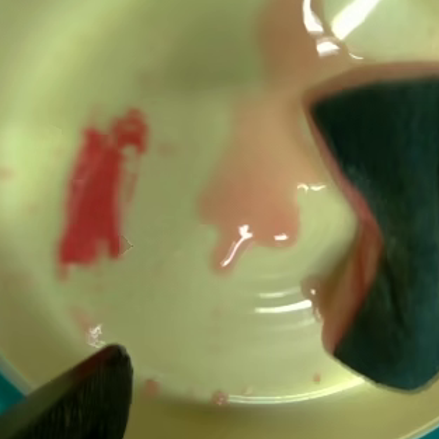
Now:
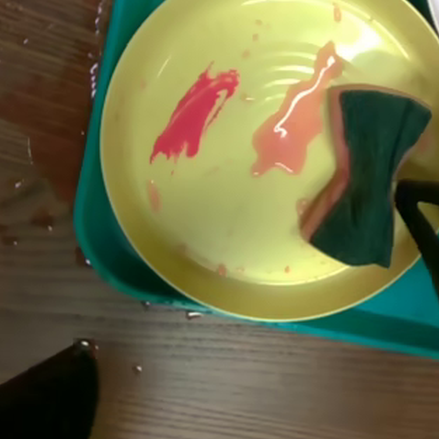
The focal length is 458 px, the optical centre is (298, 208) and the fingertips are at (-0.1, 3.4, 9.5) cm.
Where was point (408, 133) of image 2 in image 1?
out of view
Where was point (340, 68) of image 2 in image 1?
[313, 47]
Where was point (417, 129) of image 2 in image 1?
out of view
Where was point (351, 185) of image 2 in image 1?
[385, 252]
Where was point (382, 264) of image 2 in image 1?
out of view
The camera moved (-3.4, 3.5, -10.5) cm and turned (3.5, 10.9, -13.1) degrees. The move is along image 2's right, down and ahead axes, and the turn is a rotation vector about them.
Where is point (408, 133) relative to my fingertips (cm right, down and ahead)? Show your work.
In image 1: out of view, so can't triangulate
Depth by eye: about 23.3 cm
Right of the camera = (x - centre x) * depth / focal length = (408 - 298) * 23.3 / 458 = 5.6 cm
Down from the camera = (y - centre y) * depth / focal length = (133 - 208) * 23.3 / 458 = -3.8 cm
From the fingertips = (right, down, depth) - fingertips = (5.6, -3.8, 23.3) - (-0.1, 3.4, 9.5) = (5.7, -7.2, 13.8) cm
Is that point where the fingertips would close? no
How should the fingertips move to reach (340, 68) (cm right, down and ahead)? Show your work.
In image 1: (313, 47)
Lens distortion: small
With the camera's turn undone = (313, 47) rotated by (-3.5, -10.9, 13.1) degrees = (259, 75)
Shift in x = 259 - 340 = -81 px
Pixels from centre = 259 - 298 = -39 px
Depth = (focal length * move right - pixels from centre * move ahead) / shift = (458 * (-3.4) - (-39) * (-10.5)) / (-81) = (-1557.2 - 409.5) / (-81) = -1966.7 / (-81) = 24.3 cm
Right of the camera = (x - centre x) * depth / focal length = (340 - 298) * 24.3 / 458 = 2.2 cm
Down from the camera = (y - centre y) * depth / focal length = (68 - 208) * 24.3 / 458 = -7.4 cm
From the fingertips = (right, down, depth) - fingertips = (2.2, -7.4, 24.3) - (-0.1, 3.4, 9.5) = (2.3, -10.8, 14.8) cm
Is that point where the fingertips would close? no
